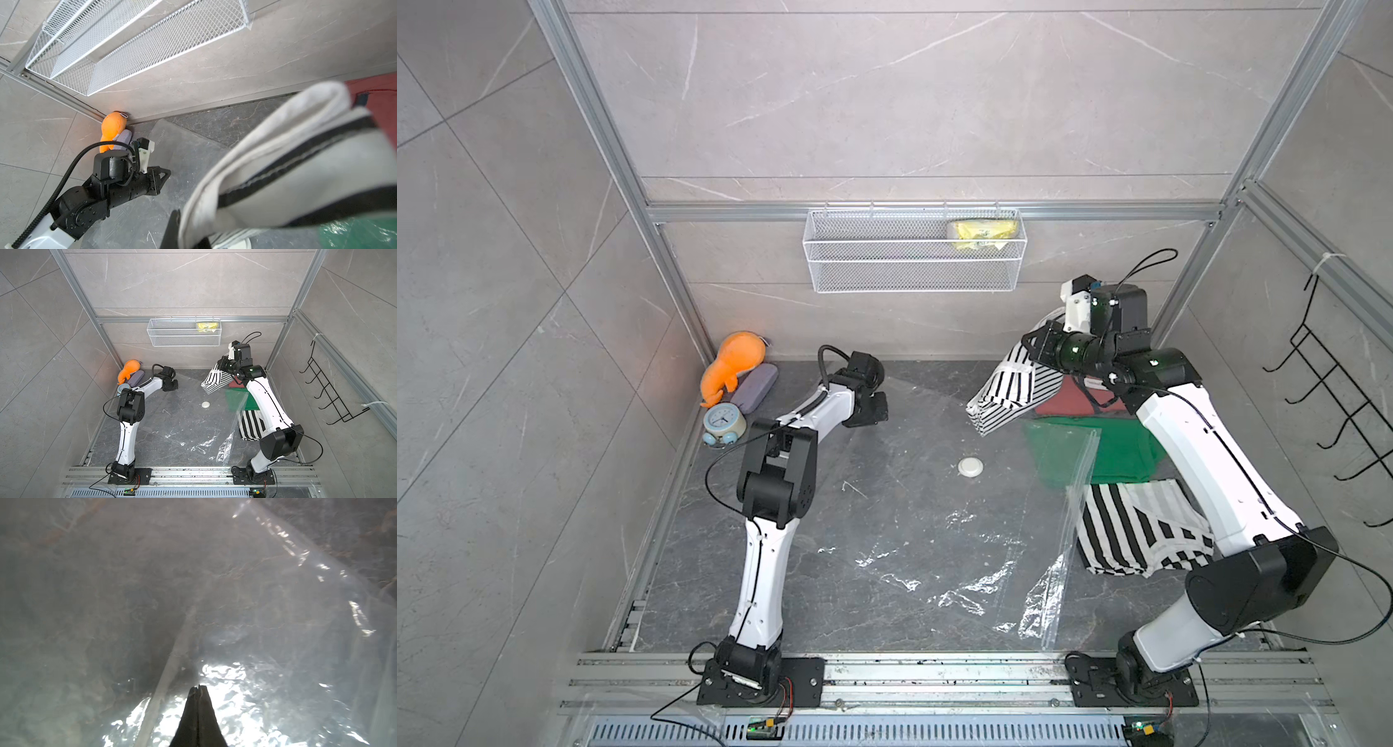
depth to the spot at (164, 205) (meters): 0.496
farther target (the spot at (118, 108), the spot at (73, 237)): spot at (118, 108)
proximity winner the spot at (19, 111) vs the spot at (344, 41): spot at (344, 41)
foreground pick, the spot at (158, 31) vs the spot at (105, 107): spot at (158, 31)
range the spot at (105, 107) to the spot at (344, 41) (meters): 0.807
